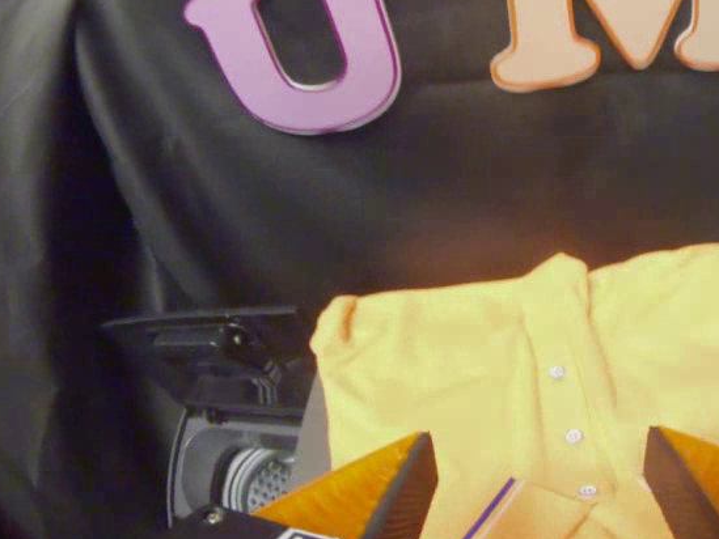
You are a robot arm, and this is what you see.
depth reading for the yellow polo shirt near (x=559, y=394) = 19.2 centimetres
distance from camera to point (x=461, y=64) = 37.6 centimetres
